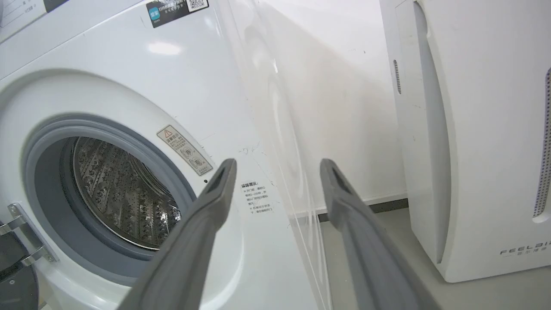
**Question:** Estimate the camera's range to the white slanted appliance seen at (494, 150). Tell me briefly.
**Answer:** 37.7 centimeters or so.

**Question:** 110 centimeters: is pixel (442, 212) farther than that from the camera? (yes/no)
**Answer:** no

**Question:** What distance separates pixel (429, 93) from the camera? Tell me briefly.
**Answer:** Approximately 39.5 centimeters.

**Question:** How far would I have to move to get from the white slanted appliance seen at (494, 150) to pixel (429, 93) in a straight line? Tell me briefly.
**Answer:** Somewhere around 16.0 centimeters.

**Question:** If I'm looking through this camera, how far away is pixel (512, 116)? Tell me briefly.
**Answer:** Its depth is about 35.4 centimeters.

